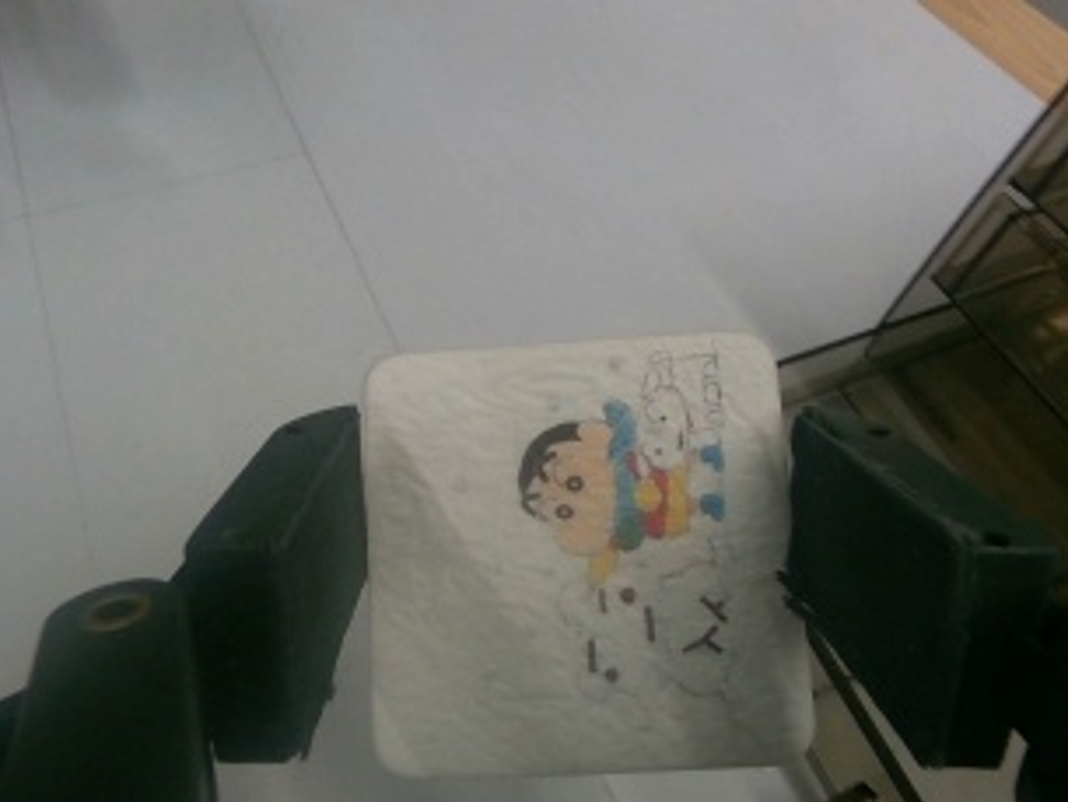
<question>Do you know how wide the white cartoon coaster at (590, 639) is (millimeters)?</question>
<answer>47 mm</answer>
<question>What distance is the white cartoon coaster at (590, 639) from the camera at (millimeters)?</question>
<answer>Roughly 84 mm from the viewpoint.</answer>
